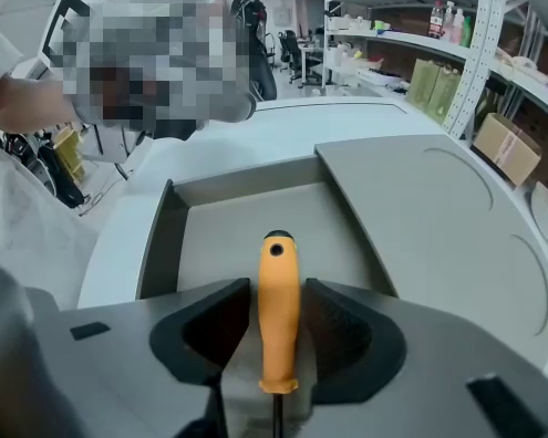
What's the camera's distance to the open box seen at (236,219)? 149 mm.
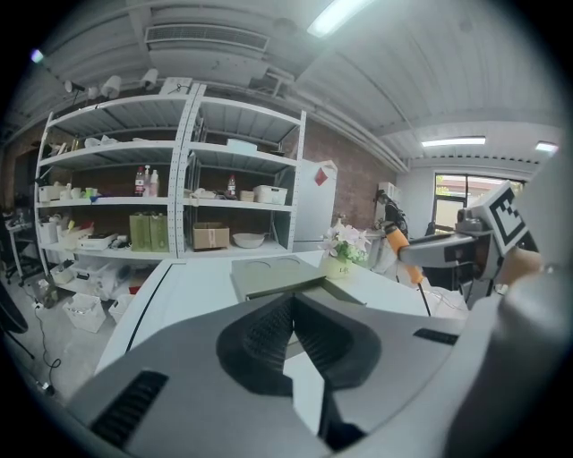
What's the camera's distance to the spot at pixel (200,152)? 893 mm.
